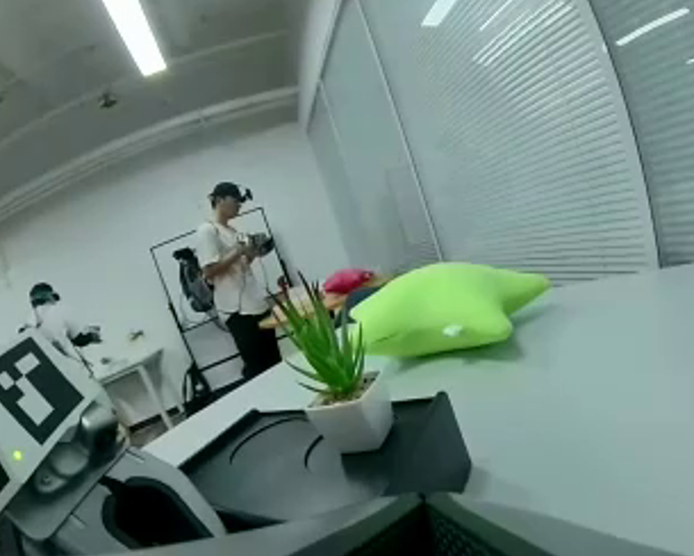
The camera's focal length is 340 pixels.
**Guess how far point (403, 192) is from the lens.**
Approx. 1.82 metres

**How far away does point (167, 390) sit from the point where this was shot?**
Approx. 3.49 metres

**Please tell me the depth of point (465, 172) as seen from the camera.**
Approx. 1.23 metres

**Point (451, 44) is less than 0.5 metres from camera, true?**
No

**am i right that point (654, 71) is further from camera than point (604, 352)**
Yes

